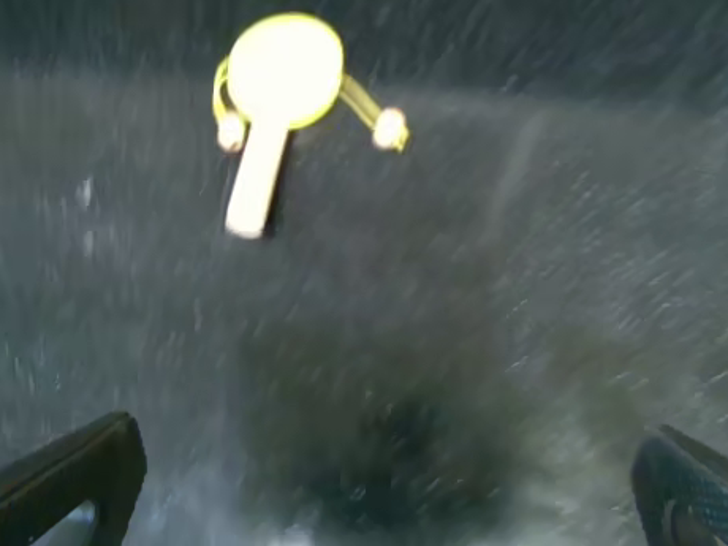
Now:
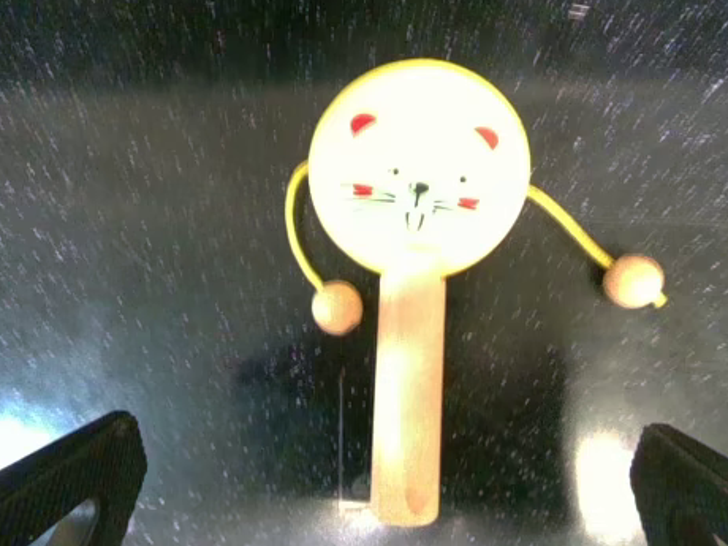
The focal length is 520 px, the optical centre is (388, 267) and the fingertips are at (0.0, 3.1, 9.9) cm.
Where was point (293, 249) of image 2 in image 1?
[213, 106]
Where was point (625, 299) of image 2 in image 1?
[381, 142]
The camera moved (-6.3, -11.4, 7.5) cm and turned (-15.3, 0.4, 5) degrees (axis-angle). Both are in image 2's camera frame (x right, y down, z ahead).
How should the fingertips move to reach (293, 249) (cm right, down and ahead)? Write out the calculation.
In image 1: (213, 106)
Lens distortion: small
Corrected for the turn = (213, 106) rotated by (15.3, -0.4, -5) degrees = (165, -45)
Disparity in y = -45 − 249 = -294 px
Pixels from centre = -45 − 267 = -312 px
Depth = (focal length × move down − pixels from centre × move ahead) / disparity = (520 × (-11.4) − (-312) × 7.5) / (-294) = (-5928 − (-2340)) / (-294) = -3588 / (-294) = 12.2 cm
Right of the camera = (x − centre x) × depth / focal length = (293 − 388) × 12.2 / 520 = -2.2 cm
Down from the camera = (y − centre y) × depth / focal length = (249 − 267) × 12.2 / 520 = -0.4 cm
From the fingertips = (right, down, depth) − fingertips = (-2.2, -0.4, 12.2) − (0.0, 3.1, 9.9) = (-2.2, -3.5, 2.3) cm
Between the fingers? no
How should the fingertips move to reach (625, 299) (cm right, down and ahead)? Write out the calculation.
In image 1: (381, 142)
Lens distortion: small
Corrected for the turn = (381, 142) rotated by (15.3, -0.4, -5) degrees = (358, -17)
Disparity in y = -17 − 299 = -316 px
Pixels from centre = -17 − 267 = -284 px
Depth = (focal length × move down − pixels from centre × move ahead) / disparity = (520 × (-11.4) − (-284) × 7.5) / (-316) = (-5928 − (-2130)) / (-316) = -3798 / (-316) = 12.0 cm
Right of the camera = (x − centre x) × depth / focal length = (625 − 388) × 12.0 / 520 = 5.5 cm
Down from the camera = (y − centre y) × depth / focal length = (299 − 267) × 12.0 / 520 = 0.7 cm
From the fingertips = (right, down, depth) − fingertips = (5.5, 0.7, 12.0) − (0.0, 3.1, 9.9) = (5.5, -2.4, 2.1) cm
Between the fingers? no
